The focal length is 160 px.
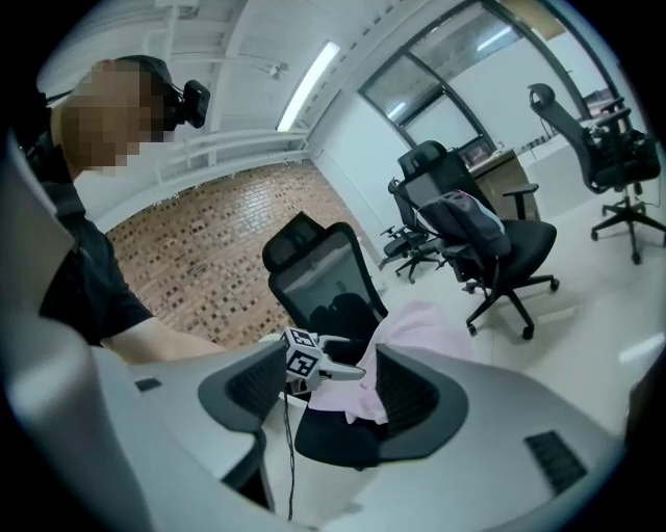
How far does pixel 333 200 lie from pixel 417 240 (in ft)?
5.200

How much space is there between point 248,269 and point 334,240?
1.241m

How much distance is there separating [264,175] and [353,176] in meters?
1.363

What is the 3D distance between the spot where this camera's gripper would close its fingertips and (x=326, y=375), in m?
0.293

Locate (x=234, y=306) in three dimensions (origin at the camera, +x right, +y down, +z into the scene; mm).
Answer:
(-941, 402, 1342)

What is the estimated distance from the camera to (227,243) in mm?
1464

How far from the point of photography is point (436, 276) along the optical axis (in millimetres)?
1490

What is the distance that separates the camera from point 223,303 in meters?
1.287

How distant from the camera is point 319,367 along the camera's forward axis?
304 mm

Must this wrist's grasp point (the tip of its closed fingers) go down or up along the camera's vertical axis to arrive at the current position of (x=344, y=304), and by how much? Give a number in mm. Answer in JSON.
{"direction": "down", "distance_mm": 127}

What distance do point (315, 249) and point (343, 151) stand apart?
229.2 cm

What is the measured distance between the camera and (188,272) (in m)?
1.176

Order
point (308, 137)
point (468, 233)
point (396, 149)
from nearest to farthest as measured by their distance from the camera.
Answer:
point (468, 233), point (396, 149), point (308, 137)

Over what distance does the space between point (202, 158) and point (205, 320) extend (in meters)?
1.957

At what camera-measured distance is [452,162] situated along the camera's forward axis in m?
0.747

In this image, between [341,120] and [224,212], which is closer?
[224,212]

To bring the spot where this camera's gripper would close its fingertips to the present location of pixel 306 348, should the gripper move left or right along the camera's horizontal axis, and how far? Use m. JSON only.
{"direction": "left", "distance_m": 0.043}

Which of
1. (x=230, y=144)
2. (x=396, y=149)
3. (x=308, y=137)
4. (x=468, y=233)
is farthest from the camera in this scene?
(x=308, y=137)

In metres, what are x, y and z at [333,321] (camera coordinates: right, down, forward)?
(0.006, 0.267, 0.704)

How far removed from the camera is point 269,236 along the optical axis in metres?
1.762

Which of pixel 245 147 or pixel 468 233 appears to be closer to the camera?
pixel 468 233

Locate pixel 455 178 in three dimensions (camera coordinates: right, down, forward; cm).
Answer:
(77.2, -54.3, 75.6)

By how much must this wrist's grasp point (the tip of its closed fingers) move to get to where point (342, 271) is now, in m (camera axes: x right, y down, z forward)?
(0.053, -0.022, 0.565)

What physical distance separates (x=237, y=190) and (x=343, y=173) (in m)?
1.660

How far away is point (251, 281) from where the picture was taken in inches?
59.24

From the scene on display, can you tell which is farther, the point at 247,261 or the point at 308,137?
the point at 308,137

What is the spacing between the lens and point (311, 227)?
68.0cm
